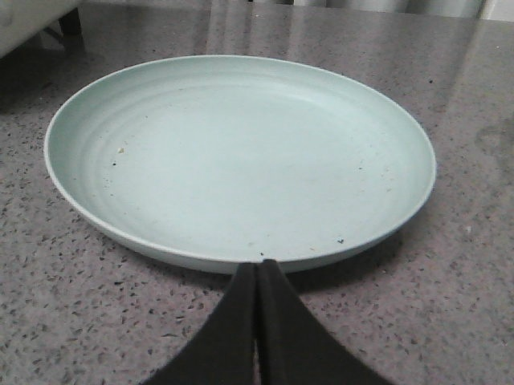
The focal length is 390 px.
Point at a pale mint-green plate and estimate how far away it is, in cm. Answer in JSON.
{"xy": [241, 161], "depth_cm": 23.2}
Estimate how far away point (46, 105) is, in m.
0.273
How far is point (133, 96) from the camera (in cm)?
26.4
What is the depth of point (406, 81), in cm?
35.3
